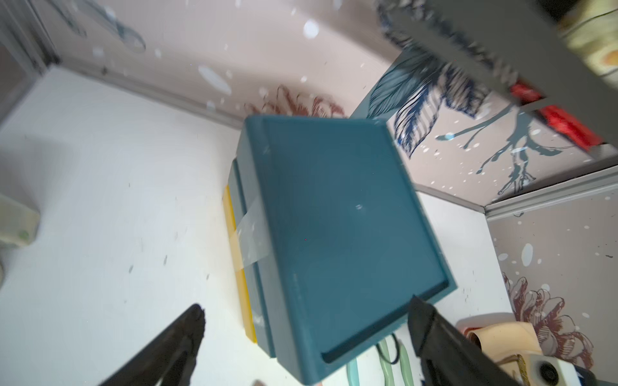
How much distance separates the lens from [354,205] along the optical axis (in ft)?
0.704

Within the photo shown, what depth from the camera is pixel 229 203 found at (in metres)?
0.328

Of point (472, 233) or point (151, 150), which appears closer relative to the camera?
point (151, 150)

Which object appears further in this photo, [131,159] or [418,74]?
[418,74]

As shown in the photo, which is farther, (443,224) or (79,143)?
(443,224)

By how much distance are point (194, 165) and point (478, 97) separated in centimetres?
56.1

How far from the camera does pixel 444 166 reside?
0.626m

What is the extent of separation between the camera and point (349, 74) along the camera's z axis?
0.404 meters

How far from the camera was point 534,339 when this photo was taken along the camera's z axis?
563mm

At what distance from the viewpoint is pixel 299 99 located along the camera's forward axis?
1.476 ft

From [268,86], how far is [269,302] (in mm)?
370

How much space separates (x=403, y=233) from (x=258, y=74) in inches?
14.09

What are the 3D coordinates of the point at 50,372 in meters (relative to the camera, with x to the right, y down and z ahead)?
(-0.283, 0.190, 0.238)

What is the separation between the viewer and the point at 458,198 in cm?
73.4

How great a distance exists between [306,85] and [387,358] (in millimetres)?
509

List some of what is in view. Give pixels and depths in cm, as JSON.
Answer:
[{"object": "drawer", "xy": [334, 234], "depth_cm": 19.3}]

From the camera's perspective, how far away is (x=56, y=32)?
1.138 ft

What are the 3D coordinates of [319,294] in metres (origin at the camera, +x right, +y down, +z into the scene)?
(0.009, 0.076, 0.167)
